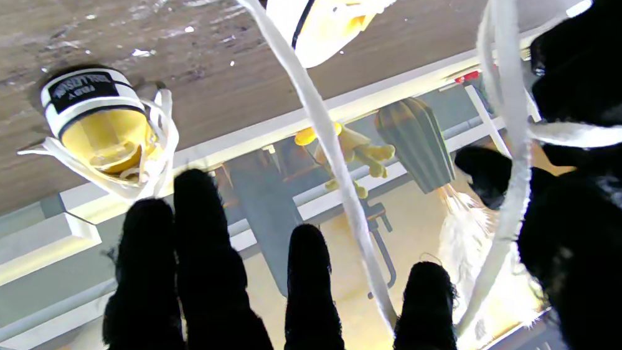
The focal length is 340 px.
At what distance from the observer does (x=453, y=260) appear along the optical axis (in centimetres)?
62.0

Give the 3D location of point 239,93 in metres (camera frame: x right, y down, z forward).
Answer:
(-0.083, -0.093, 0.388)

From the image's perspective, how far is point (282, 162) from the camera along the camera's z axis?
0.587 m

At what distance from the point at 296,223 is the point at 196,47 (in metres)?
0.365

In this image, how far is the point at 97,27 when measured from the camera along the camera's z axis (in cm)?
18.9

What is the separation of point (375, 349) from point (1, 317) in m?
0.553

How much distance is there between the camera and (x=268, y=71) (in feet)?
1.219

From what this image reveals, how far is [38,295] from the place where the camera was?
1.441 feet

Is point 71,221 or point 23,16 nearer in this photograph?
point 23,16

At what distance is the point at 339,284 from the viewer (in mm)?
566

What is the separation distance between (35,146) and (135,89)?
113 millimetres

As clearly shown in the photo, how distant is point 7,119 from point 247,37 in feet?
0.622

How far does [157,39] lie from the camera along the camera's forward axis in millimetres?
226

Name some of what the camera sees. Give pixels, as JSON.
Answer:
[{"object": "white lace strand", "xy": [319, 113]}]

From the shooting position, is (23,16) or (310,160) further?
(310,160)

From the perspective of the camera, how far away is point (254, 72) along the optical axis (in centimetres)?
35.3

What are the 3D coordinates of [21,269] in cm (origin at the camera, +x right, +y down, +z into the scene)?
(-40.7, 13.3, 43.8)

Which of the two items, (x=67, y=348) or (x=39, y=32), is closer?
(x=39, y=32)
